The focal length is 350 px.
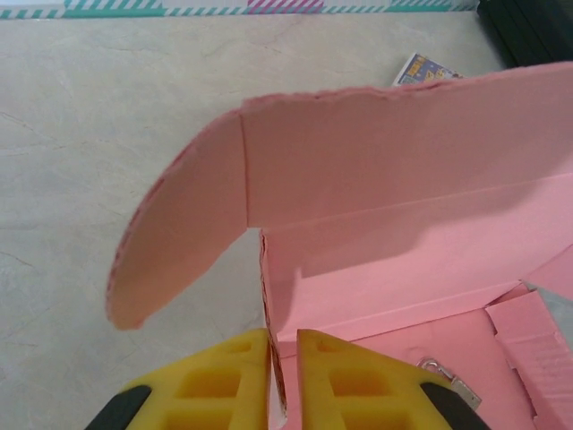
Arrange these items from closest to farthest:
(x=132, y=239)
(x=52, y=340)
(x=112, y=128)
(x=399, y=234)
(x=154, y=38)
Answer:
(x=132, y=239) → (x=399, y=234) → (x=52, y=340) → (x=112, y=128) → (x=154, y=38)

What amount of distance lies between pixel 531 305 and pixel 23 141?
348 mm

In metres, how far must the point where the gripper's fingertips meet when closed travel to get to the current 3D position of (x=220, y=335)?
0.12

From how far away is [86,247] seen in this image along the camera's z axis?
0.21 m

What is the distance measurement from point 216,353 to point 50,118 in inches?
10.20

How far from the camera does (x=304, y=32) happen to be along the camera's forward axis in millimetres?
353

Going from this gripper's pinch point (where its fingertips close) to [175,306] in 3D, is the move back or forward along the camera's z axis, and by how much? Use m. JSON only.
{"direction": "forward", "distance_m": 0.113}

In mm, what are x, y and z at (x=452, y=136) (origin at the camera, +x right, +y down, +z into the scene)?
(37, -17, 76)

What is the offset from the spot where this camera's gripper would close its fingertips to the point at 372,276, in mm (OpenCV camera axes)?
(34, -12, 41)

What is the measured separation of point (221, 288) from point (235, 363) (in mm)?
148

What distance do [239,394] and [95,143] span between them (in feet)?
0.80

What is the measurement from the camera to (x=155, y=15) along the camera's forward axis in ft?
1.11

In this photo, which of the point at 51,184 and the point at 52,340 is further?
the point at 51,184

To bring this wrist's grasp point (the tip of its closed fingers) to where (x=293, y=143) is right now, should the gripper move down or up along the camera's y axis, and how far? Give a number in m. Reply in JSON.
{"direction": "up", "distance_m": 0.049}

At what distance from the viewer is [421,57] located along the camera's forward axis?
331 millimetres

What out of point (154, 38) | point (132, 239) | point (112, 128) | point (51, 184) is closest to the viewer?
point (132, 239)

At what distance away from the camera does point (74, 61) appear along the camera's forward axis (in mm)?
287

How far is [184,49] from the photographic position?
314 millimetres

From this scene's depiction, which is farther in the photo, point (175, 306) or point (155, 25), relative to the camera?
point (155, 25)

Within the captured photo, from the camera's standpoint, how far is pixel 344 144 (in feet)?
0.23

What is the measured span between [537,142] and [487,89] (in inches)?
1.16

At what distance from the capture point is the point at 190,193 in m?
0.07

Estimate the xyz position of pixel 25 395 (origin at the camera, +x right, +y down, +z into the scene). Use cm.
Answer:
(-12.8, 9.0, 17.4)

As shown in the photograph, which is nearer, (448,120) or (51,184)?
(448,120)

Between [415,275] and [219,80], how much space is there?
23.8 cm

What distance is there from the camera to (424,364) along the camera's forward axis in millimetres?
214

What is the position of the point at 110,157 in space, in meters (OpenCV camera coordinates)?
(-0.121, -0.042, 0.248)
